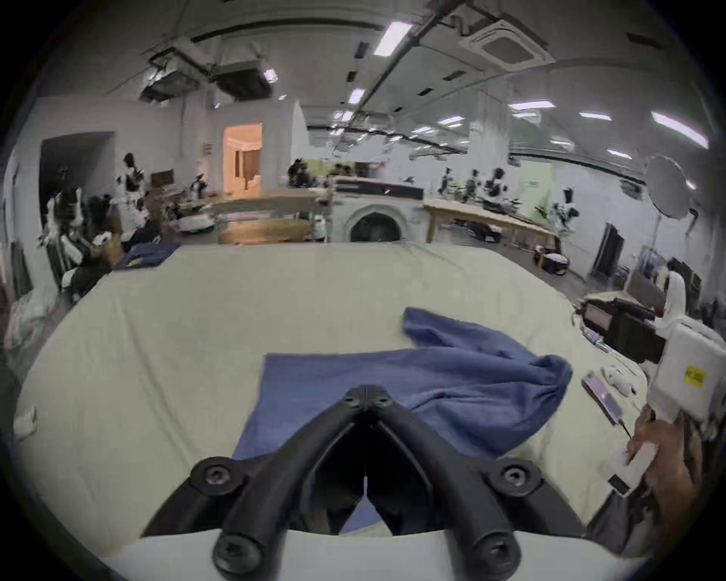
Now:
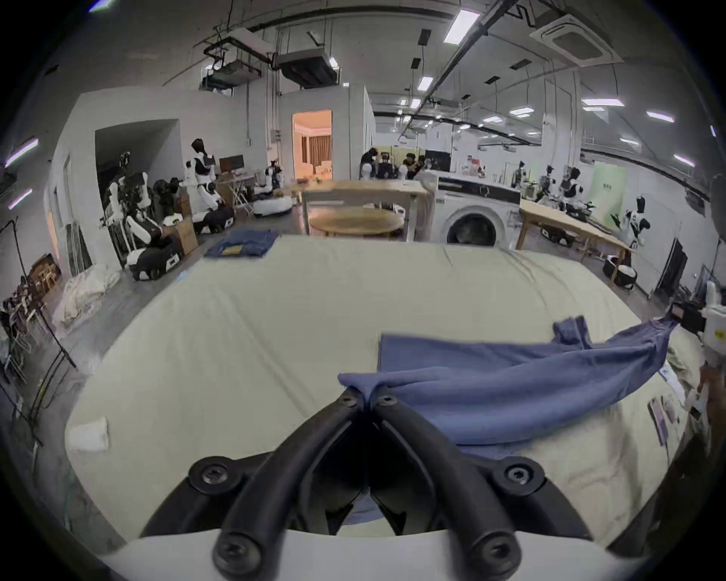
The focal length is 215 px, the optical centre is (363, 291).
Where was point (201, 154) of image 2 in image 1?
[131, 170]
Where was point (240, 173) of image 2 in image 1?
[169, 188]
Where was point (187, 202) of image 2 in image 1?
[118, 220]
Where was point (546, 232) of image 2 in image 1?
[472, 231]
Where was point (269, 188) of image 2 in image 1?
[194, 204]
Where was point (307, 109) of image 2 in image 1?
[239, 122]
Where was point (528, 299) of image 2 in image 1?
[407, 284]
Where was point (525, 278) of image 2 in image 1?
[412, 266]
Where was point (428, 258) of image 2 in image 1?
[311, 258]
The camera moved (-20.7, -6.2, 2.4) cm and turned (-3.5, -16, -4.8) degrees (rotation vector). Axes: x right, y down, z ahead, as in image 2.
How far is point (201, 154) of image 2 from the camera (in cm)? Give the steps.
In image 1: (131, 170)
Lens distortion: too large to triangulate
Depth by eye ≈ 217.2 cm
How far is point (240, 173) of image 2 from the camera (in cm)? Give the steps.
In image 1: (169, 188)
Lens distortion: too large to triangulate
Depth by eye ≈ 407.1 cm
